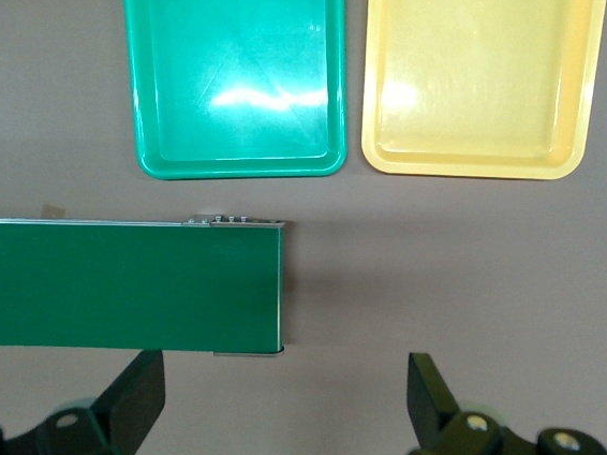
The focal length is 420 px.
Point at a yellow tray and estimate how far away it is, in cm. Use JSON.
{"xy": [484, 39], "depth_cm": 49.3}
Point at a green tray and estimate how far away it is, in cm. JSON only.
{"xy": [236, 33], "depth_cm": 49.8}
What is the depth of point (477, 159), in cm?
50.9
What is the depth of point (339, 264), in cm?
53.7
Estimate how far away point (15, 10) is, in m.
0.498
